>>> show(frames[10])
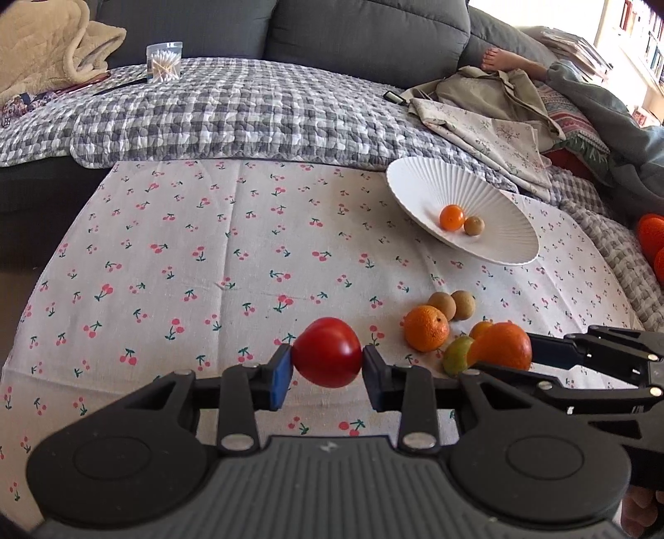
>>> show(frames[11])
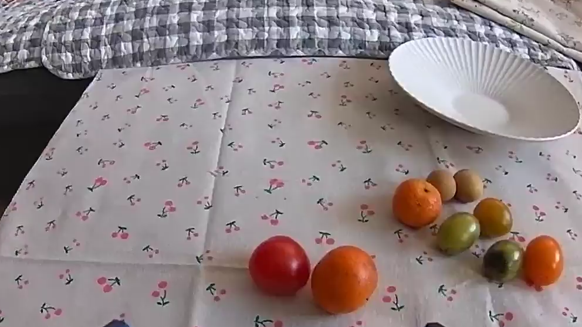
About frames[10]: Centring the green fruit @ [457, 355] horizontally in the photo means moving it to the left.
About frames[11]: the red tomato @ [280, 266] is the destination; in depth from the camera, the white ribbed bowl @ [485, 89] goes closer
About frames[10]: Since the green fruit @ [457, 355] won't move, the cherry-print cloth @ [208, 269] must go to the right in the image to meet it.
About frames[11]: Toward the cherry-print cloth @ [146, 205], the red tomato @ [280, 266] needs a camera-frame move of 11 centimeters to the left, 4 centimeters up and 8 centimeters forward.
